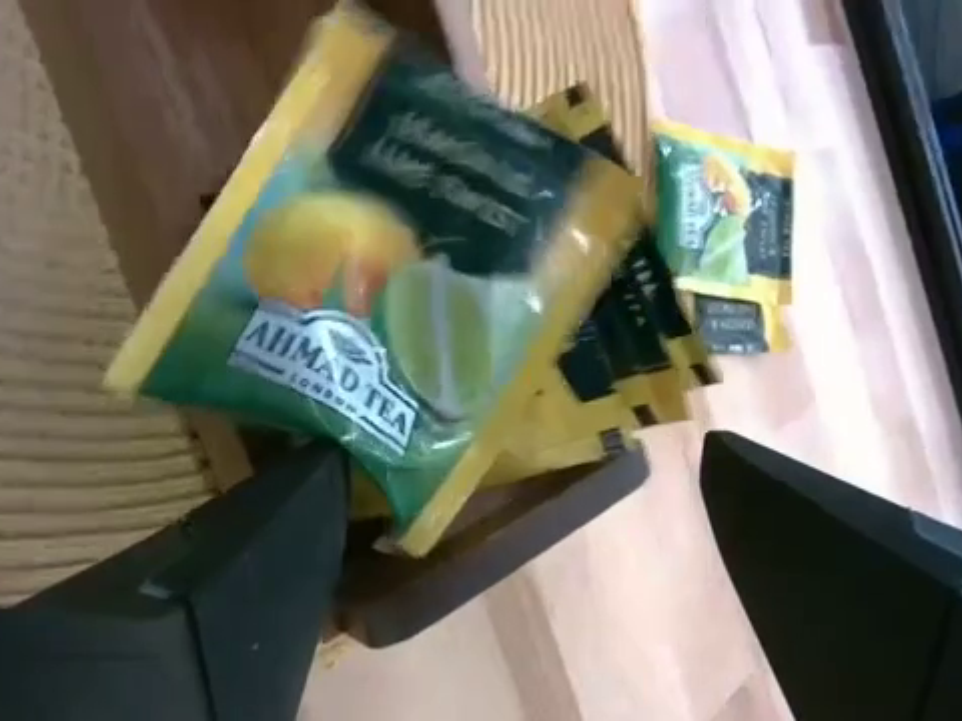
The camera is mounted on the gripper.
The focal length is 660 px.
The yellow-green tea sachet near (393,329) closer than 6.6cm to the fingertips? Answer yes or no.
yes
